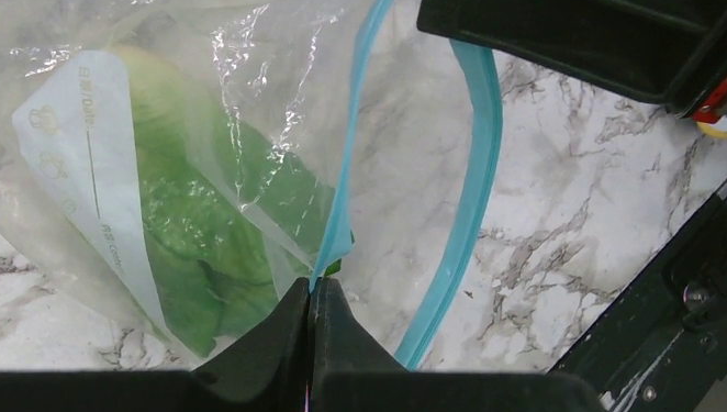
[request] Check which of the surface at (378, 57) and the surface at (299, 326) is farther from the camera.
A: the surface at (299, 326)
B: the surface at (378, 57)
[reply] B
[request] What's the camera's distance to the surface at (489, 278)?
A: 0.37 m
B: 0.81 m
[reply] A
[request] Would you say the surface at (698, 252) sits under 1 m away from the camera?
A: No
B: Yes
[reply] B
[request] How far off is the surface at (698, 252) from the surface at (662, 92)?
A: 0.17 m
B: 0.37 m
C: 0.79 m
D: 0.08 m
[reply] B
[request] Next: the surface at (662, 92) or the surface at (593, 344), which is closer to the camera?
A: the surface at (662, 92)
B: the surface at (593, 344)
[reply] A
